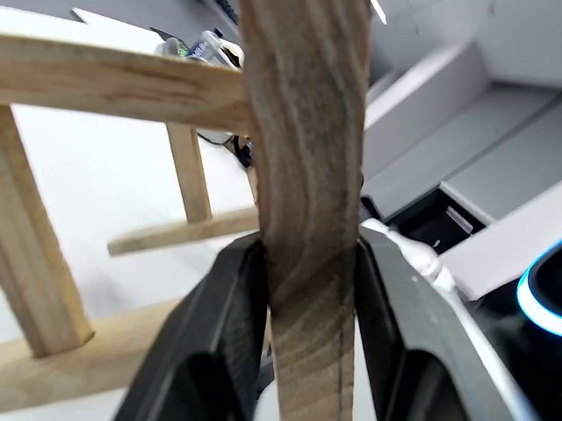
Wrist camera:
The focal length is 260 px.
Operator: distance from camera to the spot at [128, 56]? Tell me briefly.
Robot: About 8.9 centimetres.
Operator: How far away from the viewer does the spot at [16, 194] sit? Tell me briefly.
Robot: Roughly 9.5 centimetres from the viewpoint.
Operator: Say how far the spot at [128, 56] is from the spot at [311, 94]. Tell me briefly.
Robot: Looks like 6.8 centimetres.
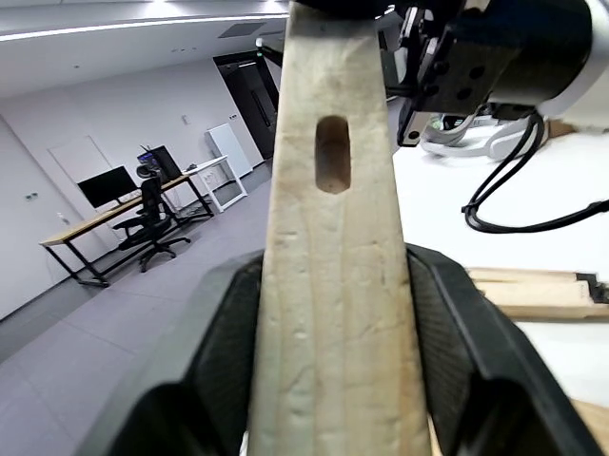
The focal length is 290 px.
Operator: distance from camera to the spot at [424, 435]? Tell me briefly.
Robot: About 6.4 centimetres.
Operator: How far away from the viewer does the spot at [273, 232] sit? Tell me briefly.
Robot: Roughly 8.2 centimetres from the viewpoint.
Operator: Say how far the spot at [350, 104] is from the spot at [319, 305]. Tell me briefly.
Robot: Looks like 6.9 centimetres.
